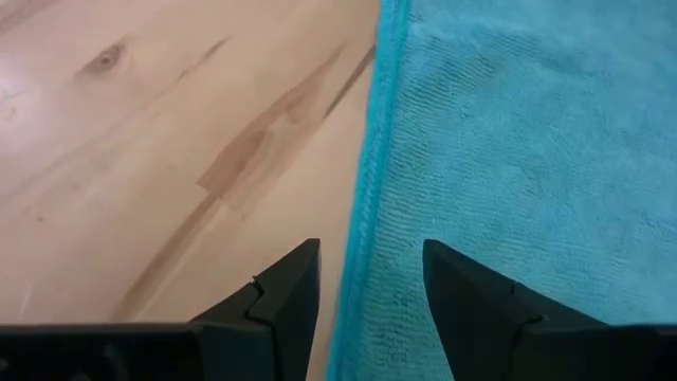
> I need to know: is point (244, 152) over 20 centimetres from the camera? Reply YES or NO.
NO
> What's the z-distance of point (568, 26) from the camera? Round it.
roughly 18 centimetres
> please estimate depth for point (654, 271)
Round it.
roughly 14 centimetres
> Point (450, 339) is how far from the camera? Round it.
roughly 9 centimetres
